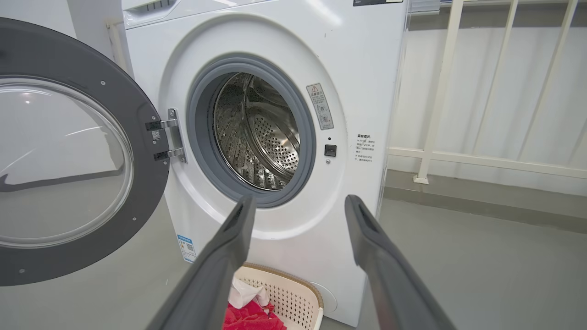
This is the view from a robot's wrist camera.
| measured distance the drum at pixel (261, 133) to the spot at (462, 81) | 917 millimetres |
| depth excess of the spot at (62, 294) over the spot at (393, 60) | 350 millimetres |
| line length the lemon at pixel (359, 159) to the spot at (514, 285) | Not in this picture |
